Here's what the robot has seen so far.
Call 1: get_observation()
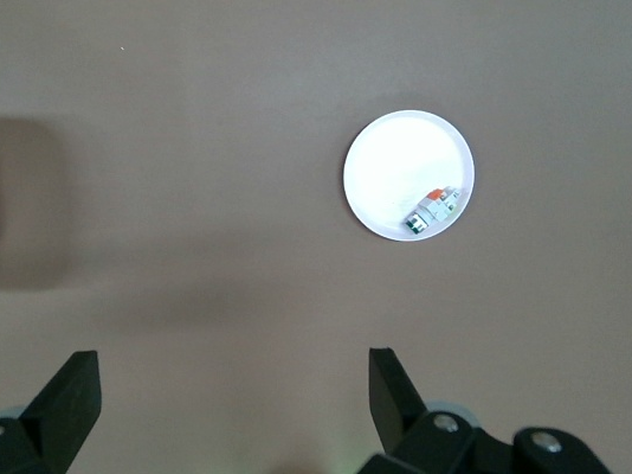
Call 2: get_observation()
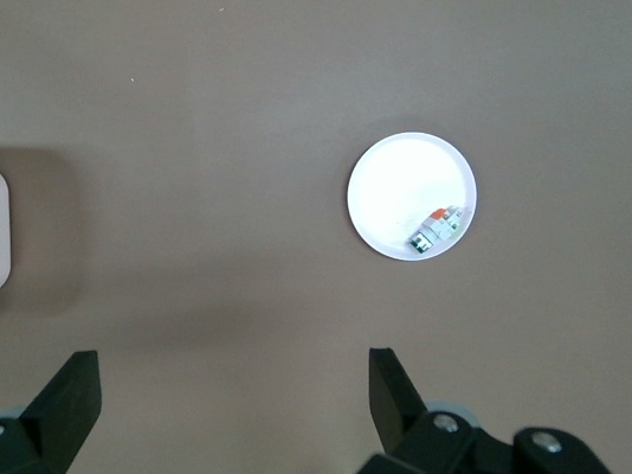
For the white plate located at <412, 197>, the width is 0.19 metres.
